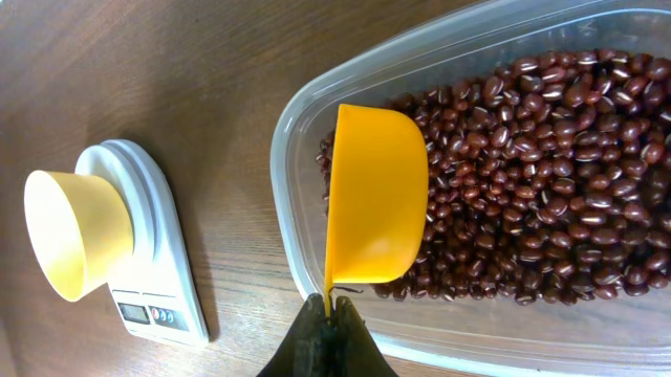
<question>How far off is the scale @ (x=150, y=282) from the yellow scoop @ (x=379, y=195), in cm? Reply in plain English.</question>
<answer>Measured point to point, the yellow scoop @ (x=379, y=195) and the scale @ (x=150, y=282) are 32.4 centimetres apart.</answer>
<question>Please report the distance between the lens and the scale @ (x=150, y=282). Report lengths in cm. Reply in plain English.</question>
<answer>Seen from the camera, the scale @ (x=150, y=282) lies at a depth of 34.2 centimetres.</answer>
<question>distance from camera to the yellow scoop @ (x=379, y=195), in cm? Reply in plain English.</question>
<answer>The distance from the camera to the yellow scoop @ (x=379, y=195) is 10.2 centimetres.</answer>
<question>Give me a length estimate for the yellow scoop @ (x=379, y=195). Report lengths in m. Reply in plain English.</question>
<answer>Along its longest axis, the yellow scoop @ (x=379, y=195) measures 0.056 metres.</answer>
